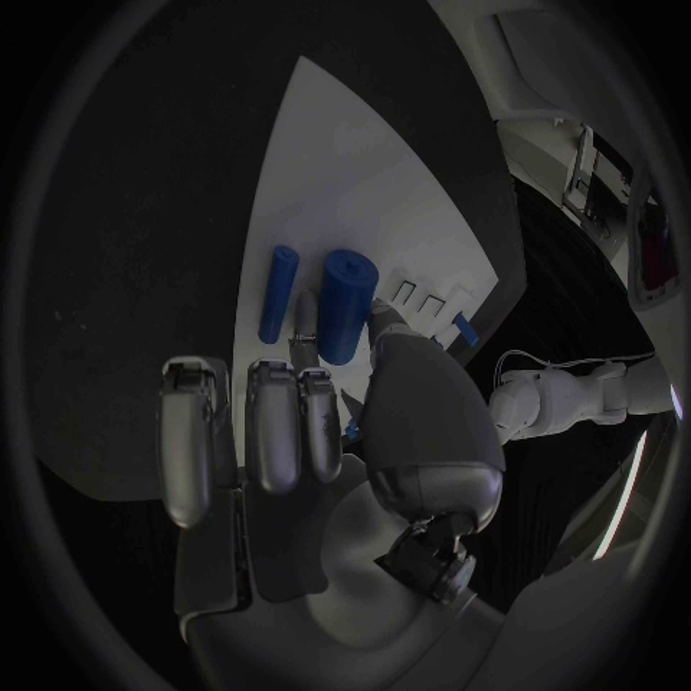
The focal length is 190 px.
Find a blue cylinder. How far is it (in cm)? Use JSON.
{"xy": [349, 284], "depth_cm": 10.1}
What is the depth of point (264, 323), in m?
0.111
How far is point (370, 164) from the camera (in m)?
0.089
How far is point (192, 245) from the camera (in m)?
0.078
